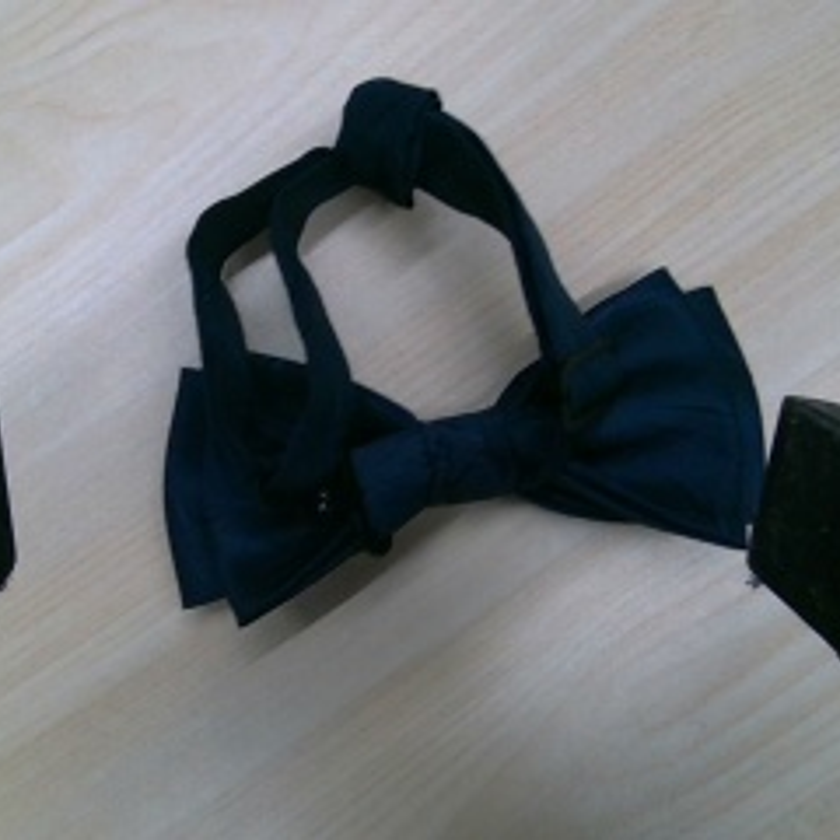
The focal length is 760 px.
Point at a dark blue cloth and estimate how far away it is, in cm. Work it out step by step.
Position in the image: (614, 435)
Edges: (406, 87), (467, 499)
Size in pixels = sqrt((467 - 406)**2 + (499 - 87)**2) = 416 px
True size ~ 7.8 cm
Distance = focal length * true size / size in pixels = 760 * 7.8 / 416 = 14.2 cm
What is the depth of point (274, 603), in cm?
14.2
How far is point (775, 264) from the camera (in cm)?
15.8
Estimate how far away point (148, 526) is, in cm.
16.1
